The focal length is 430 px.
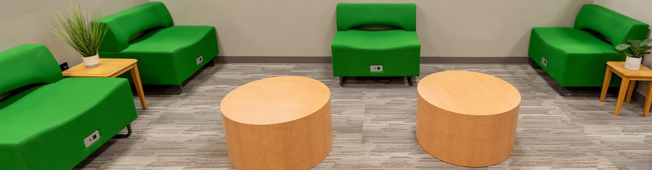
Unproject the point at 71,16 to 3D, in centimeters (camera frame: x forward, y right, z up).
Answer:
(392, -232, 63)

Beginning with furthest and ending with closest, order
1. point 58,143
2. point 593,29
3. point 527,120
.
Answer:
1. point 593,29
2. point 527,120
3. point 58,143

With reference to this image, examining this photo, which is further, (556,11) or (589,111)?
(556,11)

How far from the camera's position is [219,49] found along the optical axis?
205 inches

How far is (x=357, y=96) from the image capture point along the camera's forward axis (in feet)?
13.4

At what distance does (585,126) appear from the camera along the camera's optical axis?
3311 mm

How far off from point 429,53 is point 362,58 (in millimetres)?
1204

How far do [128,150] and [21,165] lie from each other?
0.83 meters

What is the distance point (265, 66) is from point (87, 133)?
8.36ft

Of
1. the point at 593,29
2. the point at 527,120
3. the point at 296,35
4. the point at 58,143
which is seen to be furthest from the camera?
the point at 296,35

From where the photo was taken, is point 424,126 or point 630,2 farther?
point 630,2

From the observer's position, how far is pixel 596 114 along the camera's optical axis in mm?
3533

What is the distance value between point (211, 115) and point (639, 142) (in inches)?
130

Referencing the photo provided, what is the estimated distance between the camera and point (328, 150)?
2.99m

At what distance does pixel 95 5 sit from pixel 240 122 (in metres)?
2.62

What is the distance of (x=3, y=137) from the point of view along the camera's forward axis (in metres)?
2.37

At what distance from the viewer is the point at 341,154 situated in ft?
9.82

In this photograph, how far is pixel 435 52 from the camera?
4.96 metres

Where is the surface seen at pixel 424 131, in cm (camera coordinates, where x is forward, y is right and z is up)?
(294, 67, -32)

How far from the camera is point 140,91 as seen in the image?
12.5 feet

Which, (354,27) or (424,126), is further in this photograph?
(354,27)

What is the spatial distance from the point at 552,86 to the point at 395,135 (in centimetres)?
197

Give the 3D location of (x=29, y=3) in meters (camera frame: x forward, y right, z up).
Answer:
(3.46, -2.39, 0.65)
